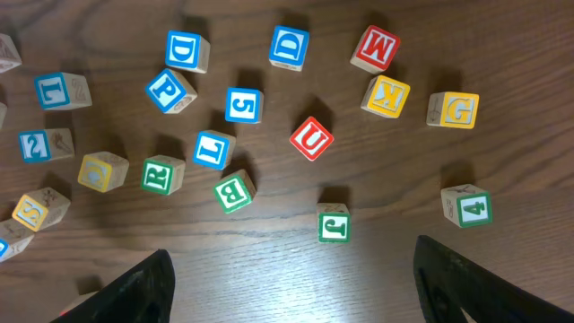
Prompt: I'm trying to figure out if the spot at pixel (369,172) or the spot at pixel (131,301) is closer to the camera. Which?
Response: The spot at pixel (131,301).

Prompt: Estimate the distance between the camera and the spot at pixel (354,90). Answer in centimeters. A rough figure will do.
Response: ~29 centimeters.

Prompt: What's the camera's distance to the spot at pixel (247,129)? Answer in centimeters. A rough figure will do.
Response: ~30 centimeters.

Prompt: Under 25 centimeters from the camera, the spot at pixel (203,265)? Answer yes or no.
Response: No.

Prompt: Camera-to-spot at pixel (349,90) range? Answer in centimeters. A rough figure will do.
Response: ~29 centimeters.

